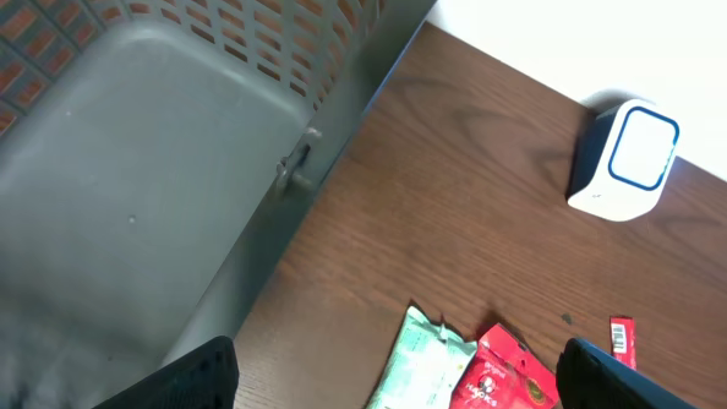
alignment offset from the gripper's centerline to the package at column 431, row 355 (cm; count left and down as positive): [-3.7, 22.6]
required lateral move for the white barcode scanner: right
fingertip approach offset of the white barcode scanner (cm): 35.9
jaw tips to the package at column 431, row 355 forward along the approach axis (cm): 22.7
